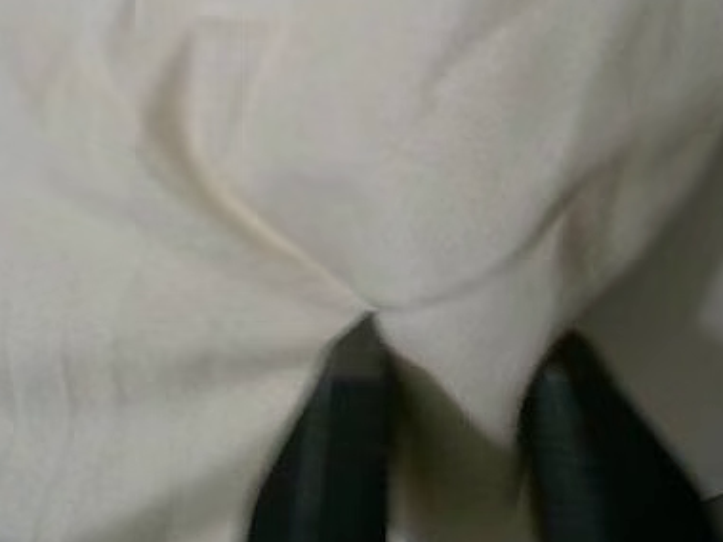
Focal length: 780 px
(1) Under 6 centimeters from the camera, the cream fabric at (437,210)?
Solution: no
